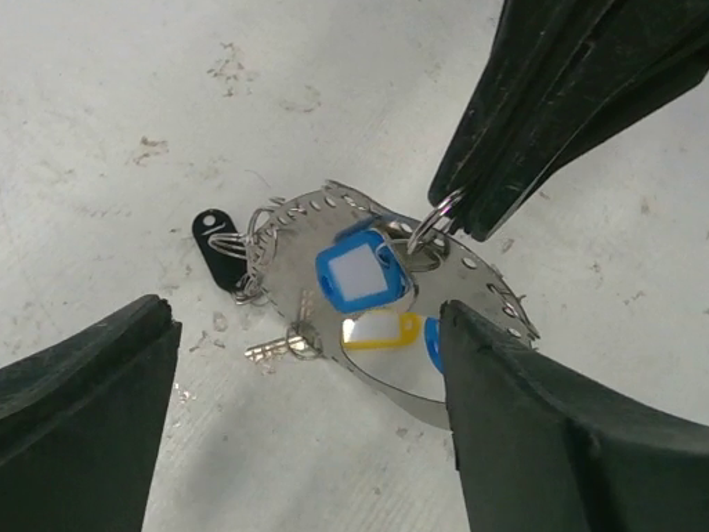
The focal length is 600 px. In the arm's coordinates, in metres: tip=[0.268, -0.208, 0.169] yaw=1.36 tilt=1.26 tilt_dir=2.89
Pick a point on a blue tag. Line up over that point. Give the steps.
Blue tag: pixel (358, 268)
Going straight down, the gripper lands at: (270, 392)
Error right in the picture ≈ 0.018 m
Error up in the picture ≈ 0.018 m
Picture right, in the arm's axes = (cos(yaw), sin(yaw)) = (cos(1.36), sin(1.36)) = (0.209, 0.978)
Picture up, in the arm's axes = (-sin(yaw), cos(yaw)) = (-0.978, 0.209)
Move = error right × picture right + error up × picture up = 0.018 × (0.209, 0.978) + 0.018 × (-0.978, 0.209) = (-0.014, 0.021) m
New position = tip + move = (0.268, -0.208) + (-0.014, 0.021) = (0.254, -0.187) m
Length of the move = √((-0.014)² + 0.021²) = 0.025 m
Lined up before the move (within 0.02 m)? 0.025 ≥ 0.02, so no
